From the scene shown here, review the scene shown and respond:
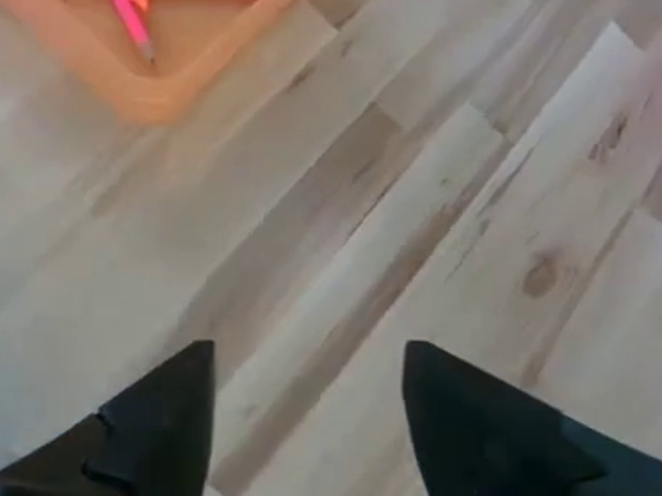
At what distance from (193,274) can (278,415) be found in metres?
0.088

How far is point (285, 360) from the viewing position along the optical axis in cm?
31.2

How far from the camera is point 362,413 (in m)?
0.321

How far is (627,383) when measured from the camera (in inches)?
15.37

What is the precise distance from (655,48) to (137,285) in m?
0.422

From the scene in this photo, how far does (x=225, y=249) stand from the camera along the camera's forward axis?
1.028ft

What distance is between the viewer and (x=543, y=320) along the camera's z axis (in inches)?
14.88

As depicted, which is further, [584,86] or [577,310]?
[584,86]

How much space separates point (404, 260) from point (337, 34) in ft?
0.487

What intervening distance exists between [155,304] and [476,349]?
19.1 cm

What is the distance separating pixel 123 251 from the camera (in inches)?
11.55

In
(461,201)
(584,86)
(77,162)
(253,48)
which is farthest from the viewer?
(584,86)

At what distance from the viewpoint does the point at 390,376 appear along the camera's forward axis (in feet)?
1.090

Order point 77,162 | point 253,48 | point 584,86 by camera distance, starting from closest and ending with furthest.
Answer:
point 77,162, point 253,48, point 584,86

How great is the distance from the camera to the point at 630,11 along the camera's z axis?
0.467m

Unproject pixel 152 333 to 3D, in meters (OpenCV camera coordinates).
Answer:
(-0.093, 0.044, 0.290)

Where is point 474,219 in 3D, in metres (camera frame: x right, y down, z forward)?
(0.089, -0.018, 0.376)

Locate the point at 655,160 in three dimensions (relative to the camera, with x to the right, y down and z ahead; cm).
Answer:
(23.2, -6.2, 44.2)

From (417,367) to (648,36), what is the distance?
46.6 cm

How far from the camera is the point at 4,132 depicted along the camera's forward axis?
284 millimetres

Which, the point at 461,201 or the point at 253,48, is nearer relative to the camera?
the point at 253,48

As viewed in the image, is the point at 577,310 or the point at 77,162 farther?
the point at 577,310

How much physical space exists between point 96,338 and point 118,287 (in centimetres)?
2.8
